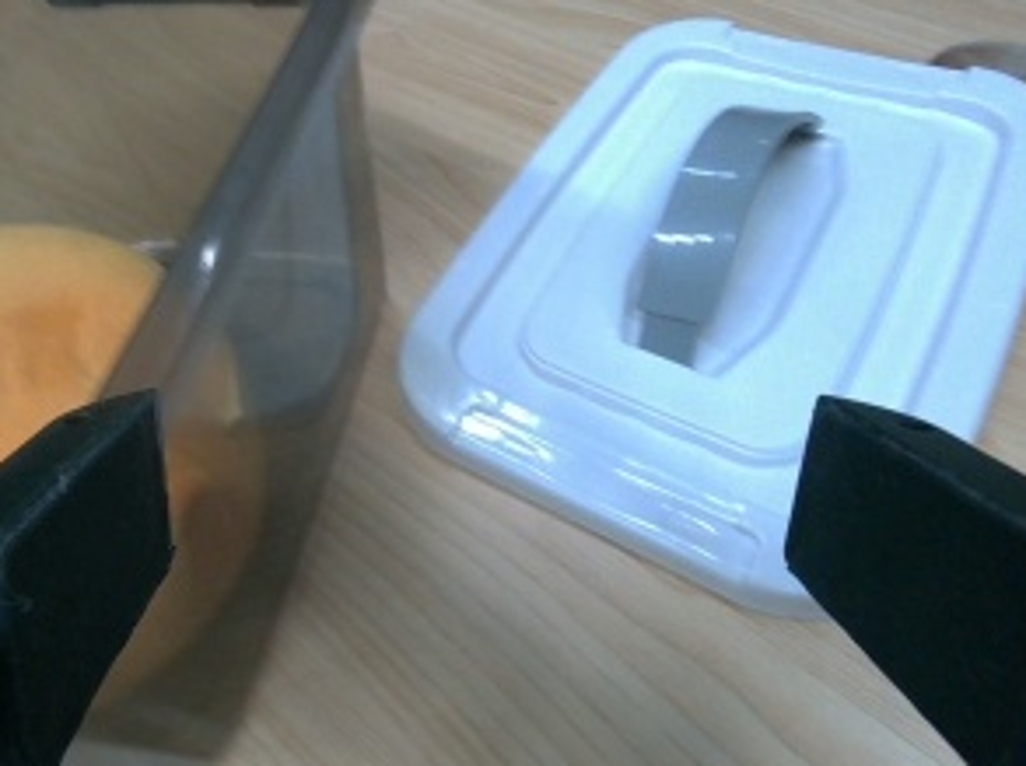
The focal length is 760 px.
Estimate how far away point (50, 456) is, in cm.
7.7
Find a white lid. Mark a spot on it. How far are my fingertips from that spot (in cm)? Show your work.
Where the fingertips would meet: pixel (461, 442), depth: about 11.2 cm
White lid: pixel (894, 229), depth: about 27.1 cm
Ahead = object depth - fingertip depth = 27.1 - 11.2 = 15.9 cm
Right of the fingertips: about 16.8 cm
Down from the fingertips: about -6.7 cm
Total distance = sqrt(ahead^2 + right^2 + down^2) = sqrt(15.9^2 + 16.8^2 + (-6.7)^2) = 24.1 cm
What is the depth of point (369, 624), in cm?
22.3
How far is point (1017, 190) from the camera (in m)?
0.261
